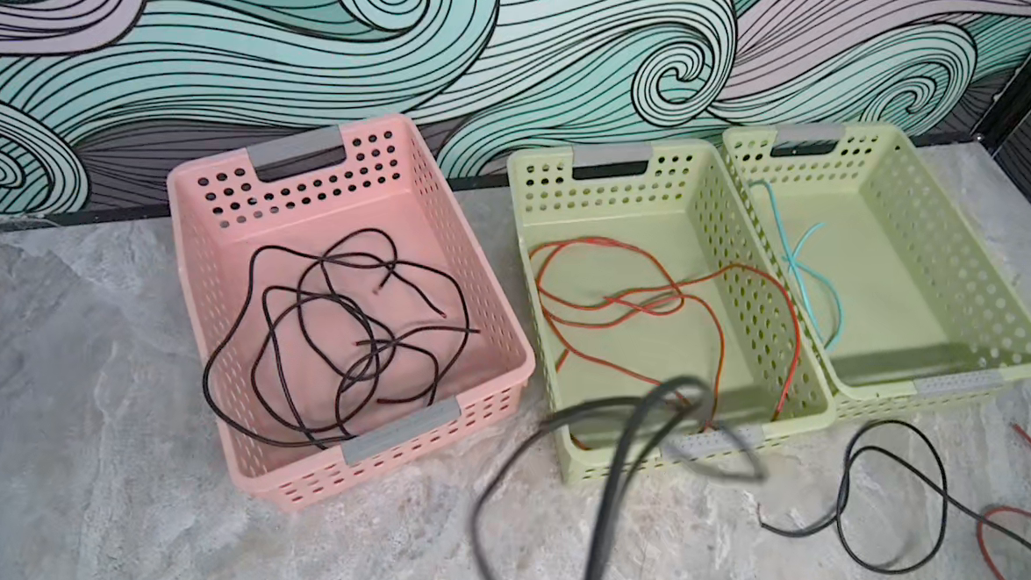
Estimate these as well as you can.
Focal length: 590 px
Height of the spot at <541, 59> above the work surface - 107mm
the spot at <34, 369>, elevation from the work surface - 0mm
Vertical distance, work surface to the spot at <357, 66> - 112mm
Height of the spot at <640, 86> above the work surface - 73mm
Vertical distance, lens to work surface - 461mm
